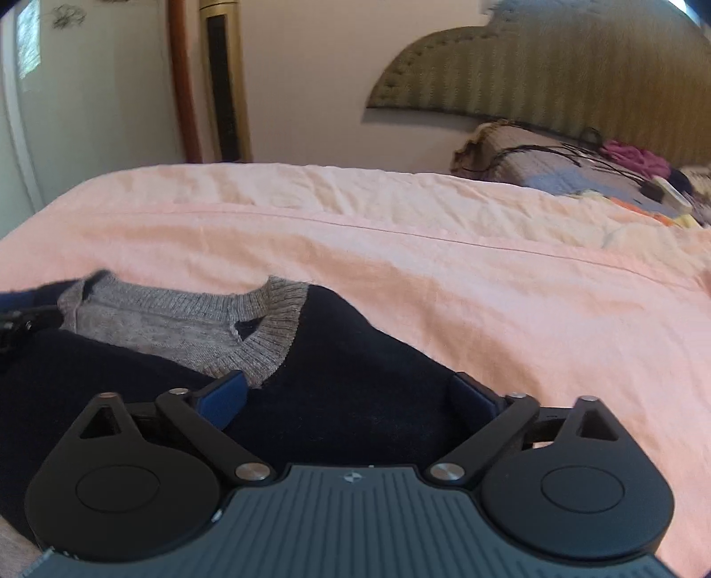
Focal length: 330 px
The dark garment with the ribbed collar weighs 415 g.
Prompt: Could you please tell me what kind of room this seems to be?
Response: A bedroom

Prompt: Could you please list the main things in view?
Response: There is a dark garment with a grey collar, pale bedding, a padded headboard, some cables and a two-fingered gripper.

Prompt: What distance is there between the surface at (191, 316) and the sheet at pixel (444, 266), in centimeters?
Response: 16.8

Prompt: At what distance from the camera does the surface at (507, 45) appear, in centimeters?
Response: 73.1

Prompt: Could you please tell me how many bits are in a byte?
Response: Eight bits

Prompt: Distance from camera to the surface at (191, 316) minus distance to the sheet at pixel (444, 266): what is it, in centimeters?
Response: -3.4

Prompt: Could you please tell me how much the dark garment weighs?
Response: The dark garment weighs 415 g.

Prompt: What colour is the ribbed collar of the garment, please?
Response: The ribbed collar is grey.

